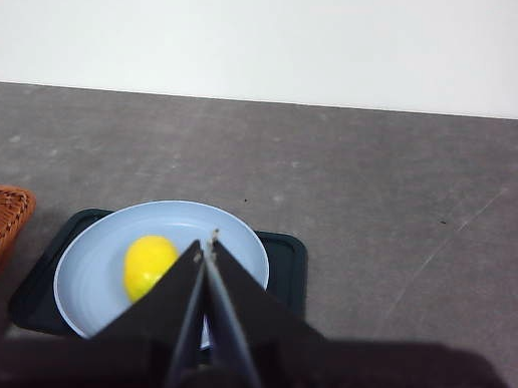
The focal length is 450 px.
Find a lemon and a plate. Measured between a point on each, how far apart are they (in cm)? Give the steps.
Lemon: pixel (153, 254), depth ~ 39.7 cm
Plate: pixel (90, 297), depth ~ 42.3 cm
Gap in the image plane ~ 7.6 cm
Depth gap = 42.3 - 39.7 = 2.6 cm
Distance = sqrt(gap in the image plane**2 + depth gap**2) = sqrt(7.6**2 + 2.6**2) = 8.0 cm
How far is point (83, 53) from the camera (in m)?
0.828
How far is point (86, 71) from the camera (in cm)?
84.6
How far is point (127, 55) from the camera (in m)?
0.813
